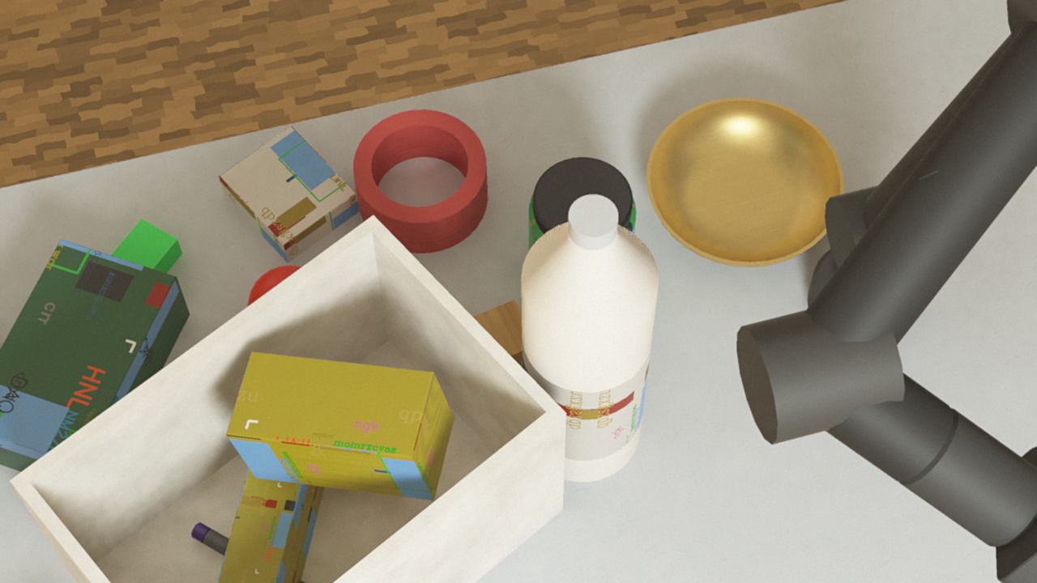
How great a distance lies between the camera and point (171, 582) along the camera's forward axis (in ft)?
4.362

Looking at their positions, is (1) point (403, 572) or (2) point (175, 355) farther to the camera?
(2) point (175, 355)

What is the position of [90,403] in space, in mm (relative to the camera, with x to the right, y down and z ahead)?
(-308, 81, 1332)

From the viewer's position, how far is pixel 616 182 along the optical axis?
1.364m

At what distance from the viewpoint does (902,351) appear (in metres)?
1.416

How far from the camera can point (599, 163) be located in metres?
1.372

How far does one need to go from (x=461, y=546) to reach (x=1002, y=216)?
0.532 metres

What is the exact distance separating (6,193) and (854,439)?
2.651 ft

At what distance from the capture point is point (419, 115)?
146.5cm

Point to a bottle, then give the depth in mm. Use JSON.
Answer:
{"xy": [591, 333], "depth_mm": 1160}

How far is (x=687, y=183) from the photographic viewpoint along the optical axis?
1.483 m

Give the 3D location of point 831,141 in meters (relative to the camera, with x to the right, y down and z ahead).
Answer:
(0.255, -0.122, 1.508)

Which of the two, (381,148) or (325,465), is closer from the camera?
(325,465)

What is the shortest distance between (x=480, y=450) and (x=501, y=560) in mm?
87

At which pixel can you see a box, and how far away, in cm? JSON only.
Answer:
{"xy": [82, 346], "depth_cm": 135.4}

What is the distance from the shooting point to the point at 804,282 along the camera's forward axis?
1.445m

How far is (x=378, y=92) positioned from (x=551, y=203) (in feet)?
4.054

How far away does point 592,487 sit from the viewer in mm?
1365

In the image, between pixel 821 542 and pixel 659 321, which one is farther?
pixel 659 321
